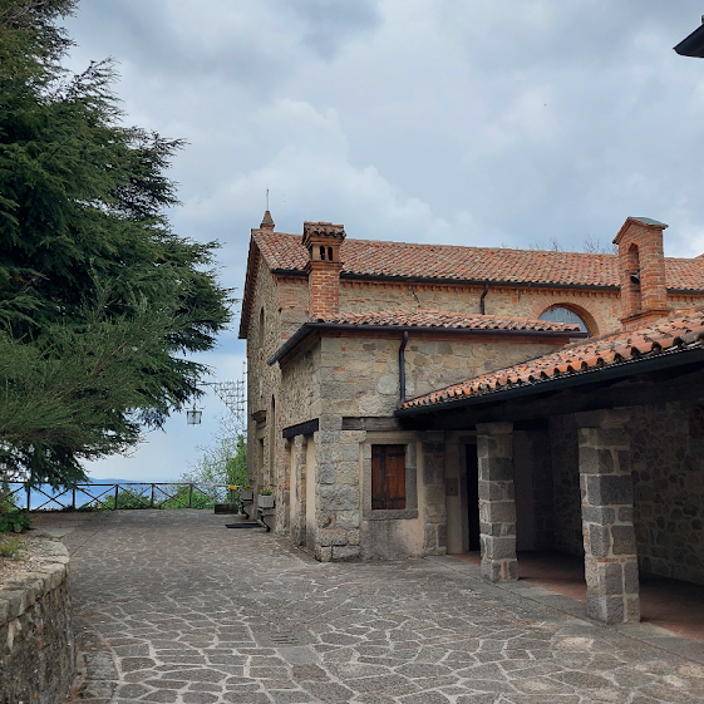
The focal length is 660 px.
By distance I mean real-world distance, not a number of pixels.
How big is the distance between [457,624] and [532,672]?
154 centimetres

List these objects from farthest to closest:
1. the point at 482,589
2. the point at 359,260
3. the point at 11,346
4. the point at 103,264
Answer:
the point at 359,260
the point at 103,264
the point at 482,589
the point at 11,346

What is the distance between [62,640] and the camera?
4.70 meters

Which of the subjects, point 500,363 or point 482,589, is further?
point 500,363

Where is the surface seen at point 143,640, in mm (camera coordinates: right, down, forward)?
(-1928, 2673, 6081)

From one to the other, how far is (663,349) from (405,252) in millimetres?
14024

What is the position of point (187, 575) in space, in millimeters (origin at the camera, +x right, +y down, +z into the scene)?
(-2412, 3281, 9645)

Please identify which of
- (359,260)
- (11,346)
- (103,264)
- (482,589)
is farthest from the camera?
(359,260)

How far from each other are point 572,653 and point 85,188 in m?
11.0

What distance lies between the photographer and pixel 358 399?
11166mm

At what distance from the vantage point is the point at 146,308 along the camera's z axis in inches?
273

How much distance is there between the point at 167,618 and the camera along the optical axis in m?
6.98

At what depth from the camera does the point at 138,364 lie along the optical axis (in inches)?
279

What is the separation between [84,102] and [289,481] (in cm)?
912

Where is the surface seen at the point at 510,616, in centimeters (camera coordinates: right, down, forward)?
(166, 278, 686)

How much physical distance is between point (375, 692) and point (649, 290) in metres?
11.3

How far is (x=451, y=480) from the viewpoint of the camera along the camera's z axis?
37.3 feet

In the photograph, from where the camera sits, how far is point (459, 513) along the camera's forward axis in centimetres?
1138

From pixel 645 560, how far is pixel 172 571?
22.7ft

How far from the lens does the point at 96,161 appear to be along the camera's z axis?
13.0m

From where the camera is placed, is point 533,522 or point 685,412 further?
point 533,522

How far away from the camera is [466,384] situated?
996cm

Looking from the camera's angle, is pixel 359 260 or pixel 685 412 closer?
pixel 685 412
